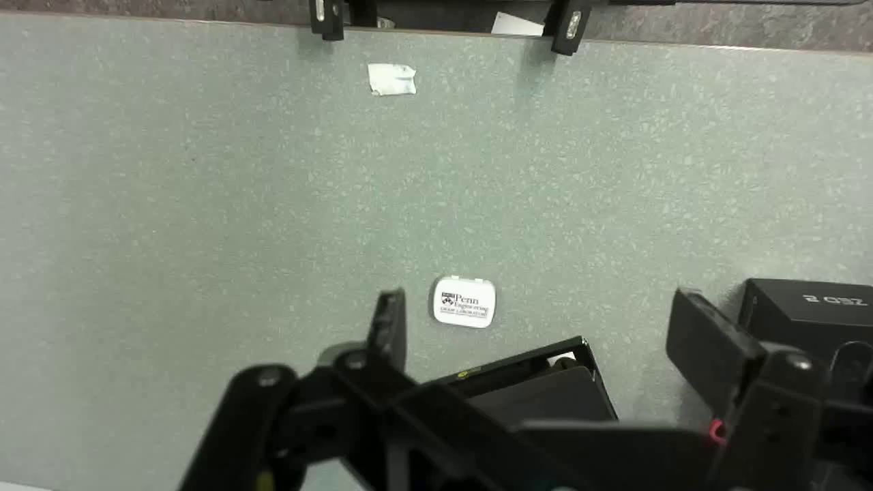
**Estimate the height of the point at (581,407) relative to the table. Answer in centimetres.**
~5.7 cm.

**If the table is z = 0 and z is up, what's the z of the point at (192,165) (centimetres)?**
~0.0 cm.

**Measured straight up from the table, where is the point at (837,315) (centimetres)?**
~5.4 cm.

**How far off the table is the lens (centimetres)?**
~44.7 cm.

